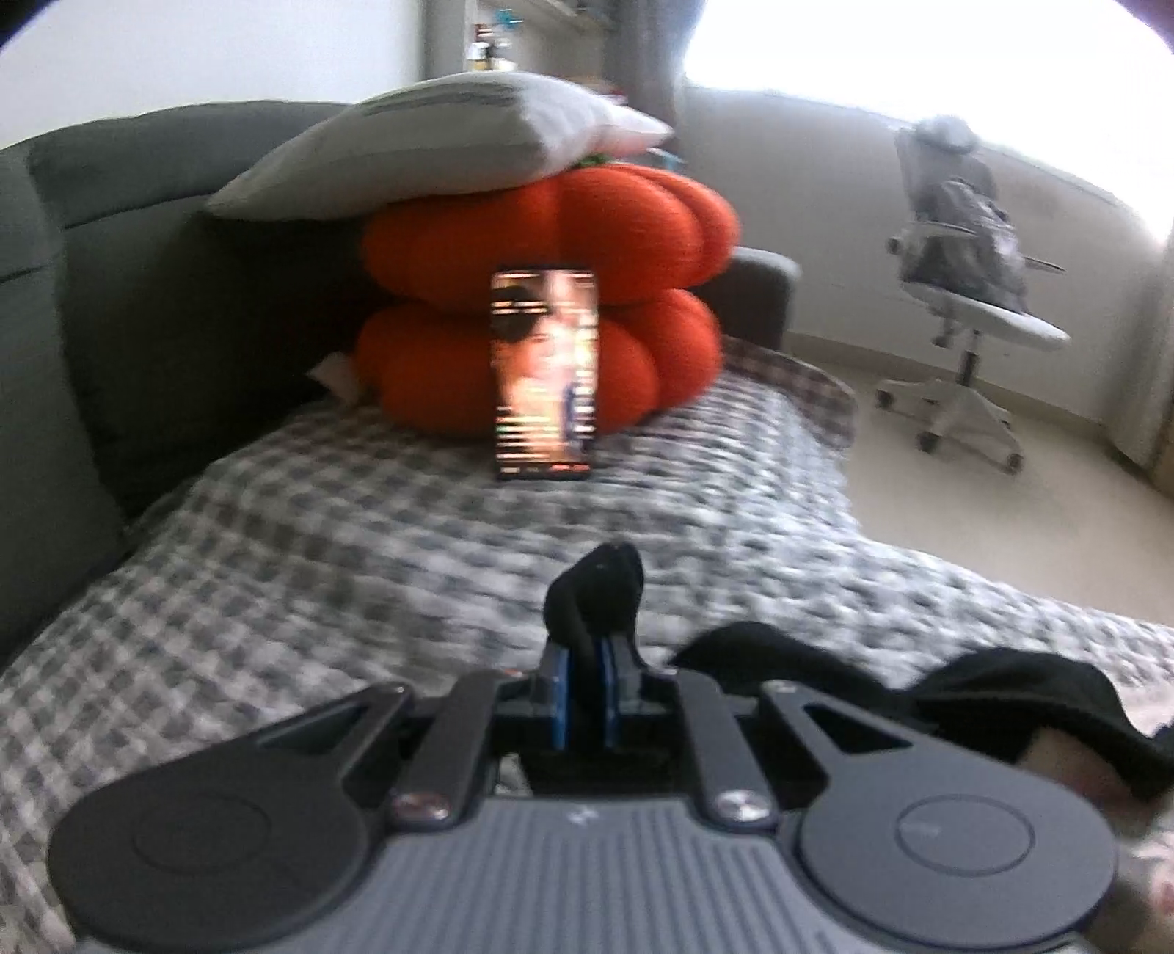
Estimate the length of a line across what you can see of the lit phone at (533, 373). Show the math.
True size: about 7.6 cm
Edge pixels: (494, 373), (597, 373)
Size in the image = 597 - 494 = 103 px
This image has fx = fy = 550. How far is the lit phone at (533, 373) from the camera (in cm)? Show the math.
Distance from the camera = focal length * true size / size in the image = 550 * 7.6 / 103 = 40.6 cm
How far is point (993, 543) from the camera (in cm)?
102.0
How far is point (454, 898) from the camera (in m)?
0.044
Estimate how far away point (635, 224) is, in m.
0.387
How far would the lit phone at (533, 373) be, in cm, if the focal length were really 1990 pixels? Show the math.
Distance from the camera = focal length * true size / size in the image = 1990 * 7.6 / 103 = 146.8 cm
